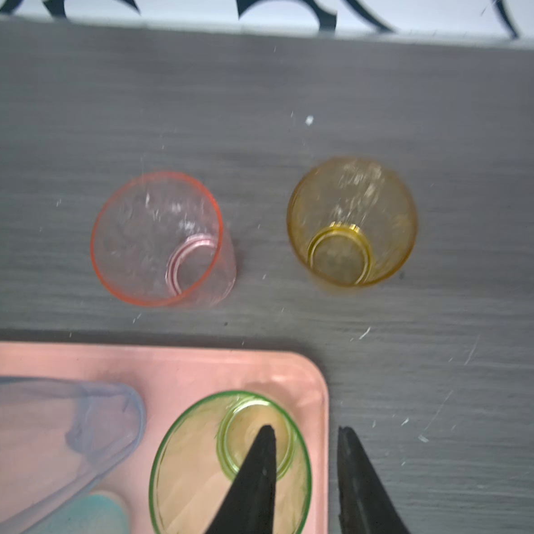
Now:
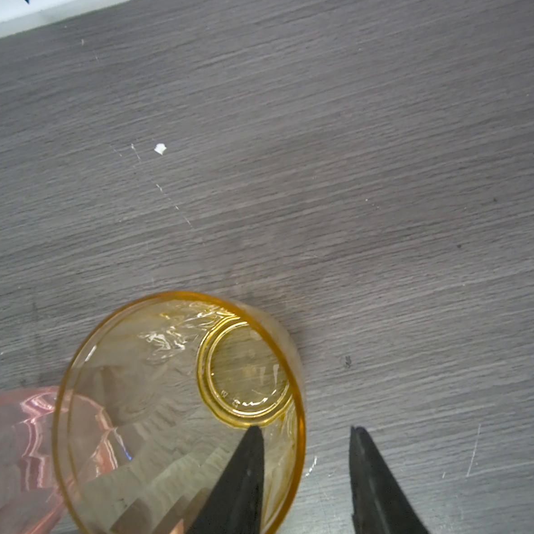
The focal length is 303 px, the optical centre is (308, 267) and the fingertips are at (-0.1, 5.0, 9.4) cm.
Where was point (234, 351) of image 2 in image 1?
[332, 249]
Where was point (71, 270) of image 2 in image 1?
[232, 172]
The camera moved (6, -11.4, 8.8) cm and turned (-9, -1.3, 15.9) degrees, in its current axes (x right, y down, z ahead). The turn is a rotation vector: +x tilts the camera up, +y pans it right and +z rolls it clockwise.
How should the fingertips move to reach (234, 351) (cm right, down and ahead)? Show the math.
Same point in image 1: (332, 249)
Lens distortion: small
Without the rotation = (332, 249) rotated by (9, 1.3, -15.9) degrees = (327, 194)
Disparity in y = 194 - 351 = -157 px
Pixels from centre = 194 - 267 = -73 px
Depth = (focal length × move down - pixels from centre × move ahead) / disparity = (303 × (-11.4) - (-73) × 8.8) / (-157) = (-3454.2 - (-642.4)) / (-157) = -2811.8 / (-157) = 17.9 cm
Right of the camera ≈ -4.4 cm
Down from the camera ≈ 4.6 cm
Offset = (right, down, depth) - fingertips = (-4.4, 4.6, 17.9) - (-0.1, 5.0, 9.4) = (-4.3, -0.4, 8.5) cm
Between the fingers? no
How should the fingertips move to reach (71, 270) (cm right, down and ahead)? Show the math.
Same point in image 1: (232, 172)
Lens distortion: small
Without the rotation = (232, 172) rotated by (9, 1.3, -15.9) degrees = (204, 144)
Disparity in x = 204 - 71 = 133 px
Pixels from centre = 204 - 308 = -104 px
Depth = (focal length × move right - pixels from centre × move ahead) / disparity = (303 × 6 - (-104) × 8.8) / 133 = (1818 - (-915.2)) / 133 = 2733.2 / 133 = 20.6 cm
Right of the camera = (x - centre x) × depth / focal length = (71 - 308) × 20.6 / 303 = -16.1 cm
Down from the camera = (y - centre y) × depth / focal length = (270 - 267) × 20.6 / 303 = 0.2 cm
Offset = (right, down, depth) - fingertips = (-16.1, 0.2, 20.6) - (-0.1, 5.0, 9.4) = (-16.0, -4.8, 11.2) cm
Between the fingers? no
